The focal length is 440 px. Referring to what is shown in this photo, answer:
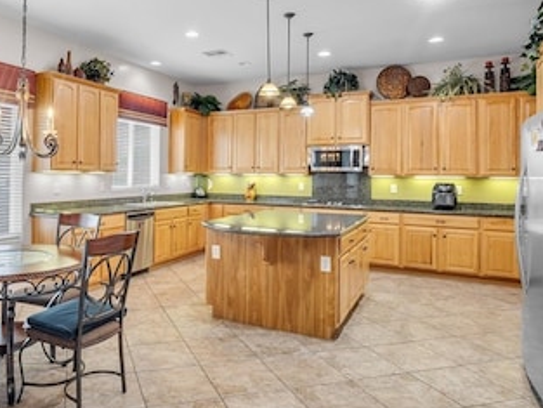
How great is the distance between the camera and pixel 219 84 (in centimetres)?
801

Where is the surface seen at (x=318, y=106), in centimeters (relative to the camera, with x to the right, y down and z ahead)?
(66, -155, 710)

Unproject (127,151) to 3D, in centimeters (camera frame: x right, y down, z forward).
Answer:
(-229, -82, 654)

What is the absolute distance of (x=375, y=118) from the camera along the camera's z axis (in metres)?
6.89

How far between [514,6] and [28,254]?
4996 mm

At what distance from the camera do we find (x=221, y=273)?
4.12 meters

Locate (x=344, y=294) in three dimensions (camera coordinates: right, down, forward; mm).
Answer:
(584, 780, 4096)

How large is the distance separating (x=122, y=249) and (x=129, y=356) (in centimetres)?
114

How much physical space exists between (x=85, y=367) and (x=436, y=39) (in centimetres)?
535

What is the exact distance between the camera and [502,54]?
21.7 feet

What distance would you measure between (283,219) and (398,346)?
147cm

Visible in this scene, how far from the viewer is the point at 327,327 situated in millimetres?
3827

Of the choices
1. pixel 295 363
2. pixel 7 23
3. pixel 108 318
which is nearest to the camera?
pixel 108 318

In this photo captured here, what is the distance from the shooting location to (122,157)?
21.2ft

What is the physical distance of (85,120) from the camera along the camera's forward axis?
4935 millimetres

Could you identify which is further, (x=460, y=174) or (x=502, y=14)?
(x=460, y=174)

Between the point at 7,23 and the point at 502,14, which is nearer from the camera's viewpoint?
the point at 7,23

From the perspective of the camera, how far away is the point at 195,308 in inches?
177

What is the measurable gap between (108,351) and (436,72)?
6011mm

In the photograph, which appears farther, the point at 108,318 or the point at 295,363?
the point at 295,363

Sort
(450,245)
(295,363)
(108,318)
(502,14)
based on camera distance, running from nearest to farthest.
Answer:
(108,318), (295,363), (502,14), (450,245)

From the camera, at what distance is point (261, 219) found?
4415mm

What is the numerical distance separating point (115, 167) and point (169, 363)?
318 cm
